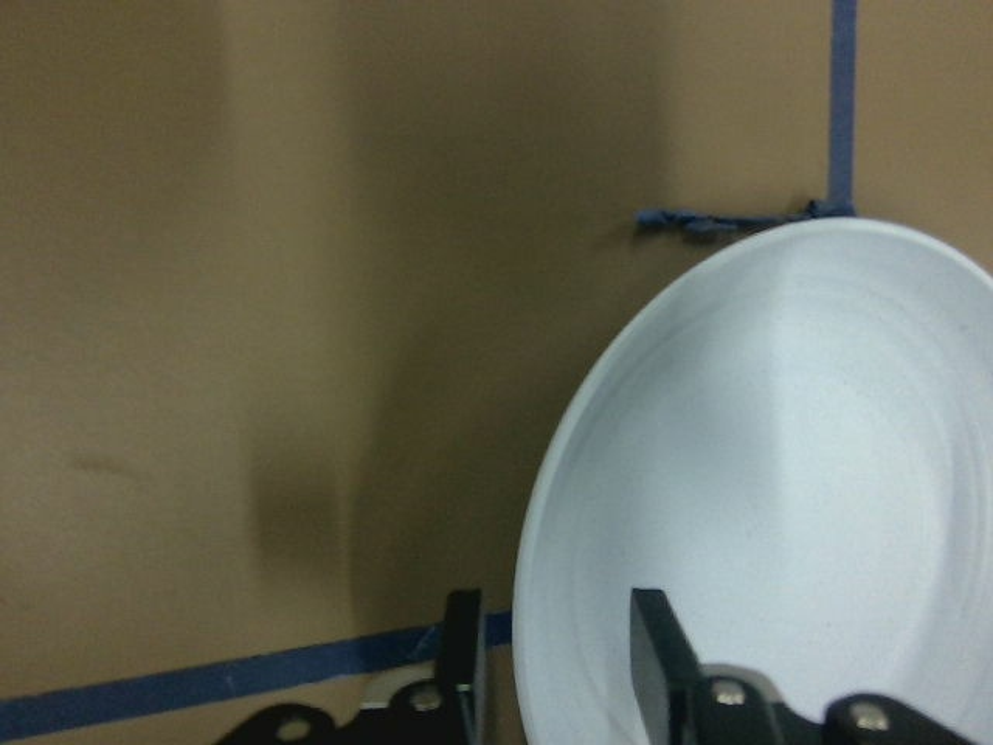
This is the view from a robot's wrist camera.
horizontal and vertical TCP correction for the plate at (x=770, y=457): right: 3 in and up: 1 in
